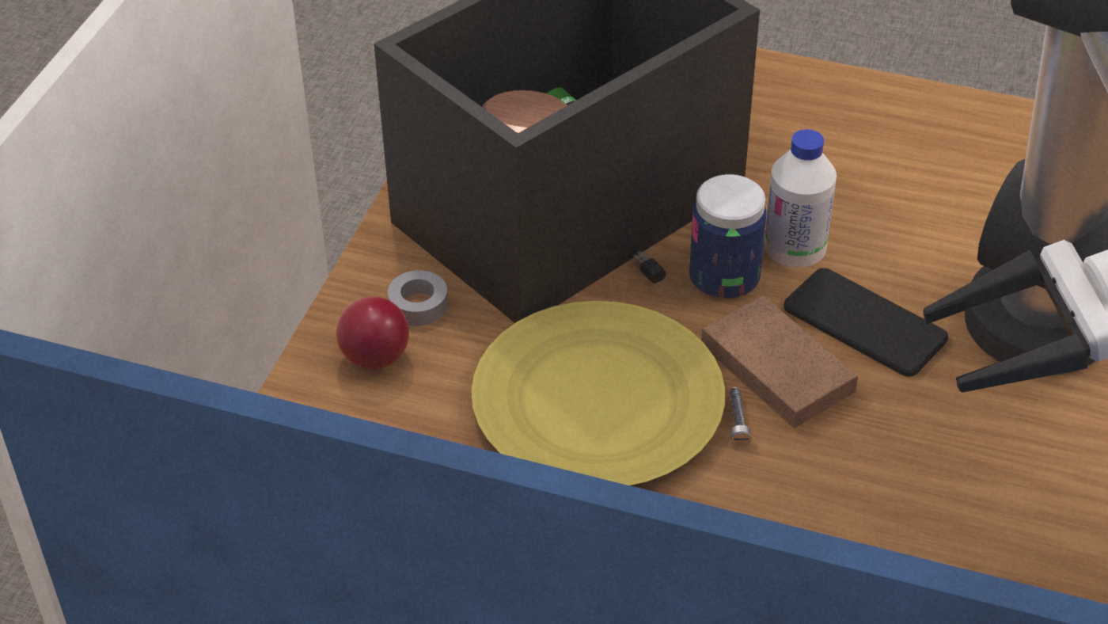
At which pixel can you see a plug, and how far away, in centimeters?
(650, 267), 172.3 centimeters

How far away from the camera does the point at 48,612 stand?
1.938 metres

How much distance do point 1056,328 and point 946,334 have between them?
0.099m

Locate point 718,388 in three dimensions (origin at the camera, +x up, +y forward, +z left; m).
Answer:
(-0.069, 1.609, -0.148)

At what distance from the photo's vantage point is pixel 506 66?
1.762 metres

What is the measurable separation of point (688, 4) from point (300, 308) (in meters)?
0.899

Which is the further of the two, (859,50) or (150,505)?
(859,50)

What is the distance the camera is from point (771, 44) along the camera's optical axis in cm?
325.2

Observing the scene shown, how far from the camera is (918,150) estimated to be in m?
1.866

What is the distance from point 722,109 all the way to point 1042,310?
1.164 ft

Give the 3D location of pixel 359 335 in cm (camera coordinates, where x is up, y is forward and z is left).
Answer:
(-2.1, 160.3, 17.4)

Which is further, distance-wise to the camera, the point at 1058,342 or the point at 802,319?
the point at 802,319

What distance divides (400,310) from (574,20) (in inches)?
14.63

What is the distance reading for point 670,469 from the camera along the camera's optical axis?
5.058 feet

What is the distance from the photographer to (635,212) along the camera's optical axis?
171.1 centimetres

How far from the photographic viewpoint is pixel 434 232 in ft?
5.667

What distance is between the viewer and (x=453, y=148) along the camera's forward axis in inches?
63.68

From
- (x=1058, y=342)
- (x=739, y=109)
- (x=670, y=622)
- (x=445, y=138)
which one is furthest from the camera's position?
(x=739, y=109)

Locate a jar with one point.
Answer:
(727, 236)
